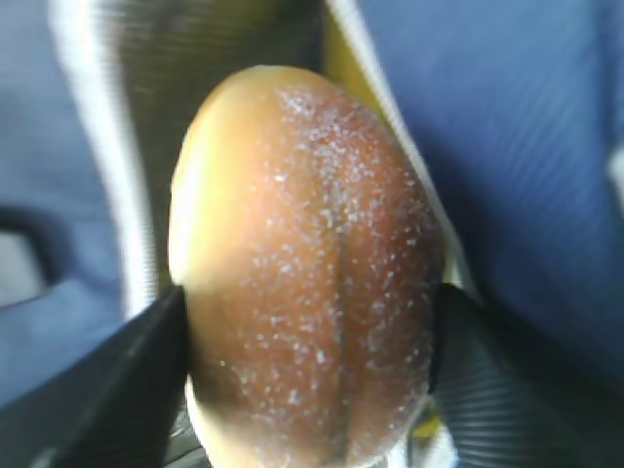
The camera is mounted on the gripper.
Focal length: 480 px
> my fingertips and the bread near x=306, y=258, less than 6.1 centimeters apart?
Yes
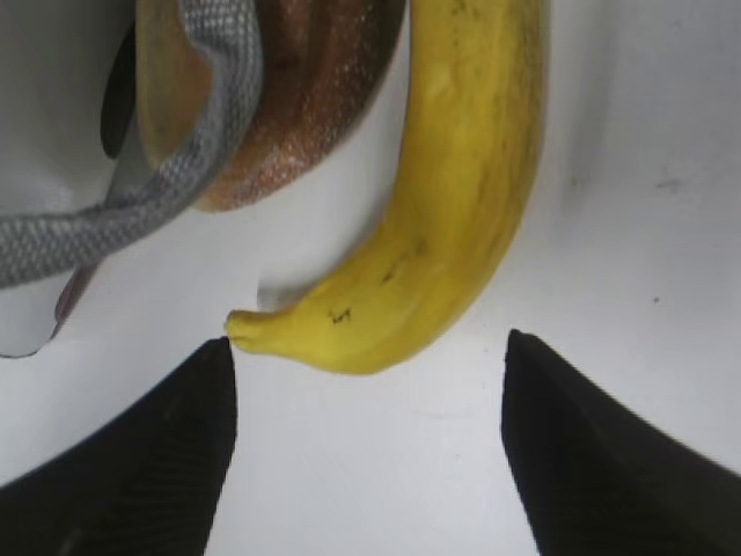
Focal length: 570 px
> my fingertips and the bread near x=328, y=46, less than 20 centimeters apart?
Yes
